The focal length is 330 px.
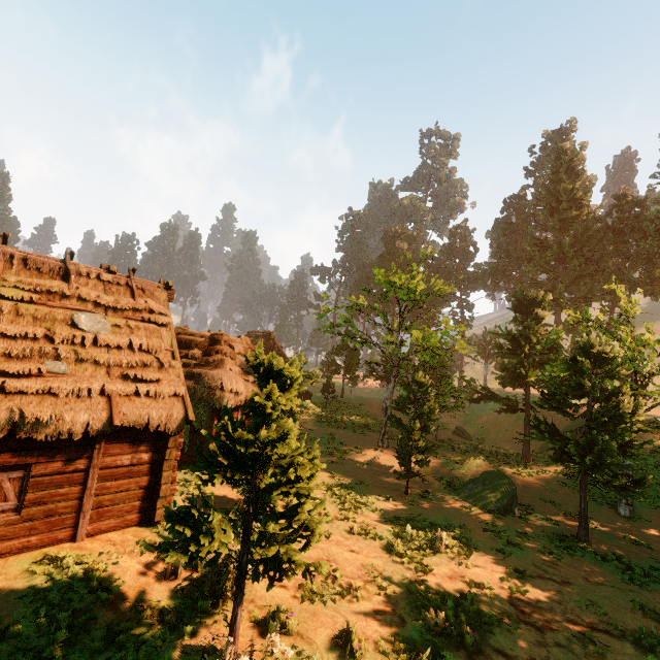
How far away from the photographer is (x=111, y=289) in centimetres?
1212

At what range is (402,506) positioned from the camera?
15078 mm

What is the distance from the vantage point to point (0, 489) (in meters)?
8.00

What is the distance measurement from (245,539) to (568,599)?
33.8 feet

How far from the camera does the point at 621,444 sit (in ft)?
42.1

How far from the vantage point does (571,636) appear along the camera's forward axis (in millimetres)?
8461

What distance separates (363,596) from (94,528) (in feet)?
25.4

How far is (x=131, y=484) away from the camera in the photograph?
993cm

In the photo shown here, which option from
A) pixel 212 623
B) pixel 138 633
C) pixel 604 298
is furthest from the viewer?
pixel 604 298

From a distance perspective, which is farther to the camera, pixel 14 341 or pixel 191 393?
pixel 191 393

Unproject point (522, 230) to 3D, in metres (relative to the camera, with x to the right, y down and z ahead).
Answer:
(28.99, -15.00, 49.75)

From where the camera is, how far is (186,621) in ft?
23.9

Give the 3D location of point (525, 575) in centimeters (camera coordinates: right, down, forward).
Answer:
(647, 814, 1092)

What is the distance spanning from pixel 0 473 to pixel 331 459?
16074 mm

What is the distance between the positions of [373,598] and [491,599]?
3546mm

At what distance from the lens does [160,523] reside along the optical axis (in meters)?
10.4

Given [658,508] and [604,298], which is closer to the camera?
[658,508]

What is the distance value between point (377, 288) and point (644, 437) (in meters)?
47.4

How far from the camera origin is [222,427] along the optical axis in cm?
612

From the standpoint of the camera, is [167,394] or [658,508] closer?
[167,394]

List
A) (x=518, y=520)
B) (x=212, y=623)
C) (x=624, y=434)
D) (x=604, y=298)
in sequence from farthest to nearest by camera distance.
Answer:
(x=604, y=298) → (x=518, y=520) → (x=624, y=434) → (x=212, y=623)

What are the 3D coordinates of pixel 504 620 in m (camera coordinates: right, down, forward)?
(4.64, 7.70, 8.76)

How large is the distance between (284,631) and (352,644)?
5.06ft
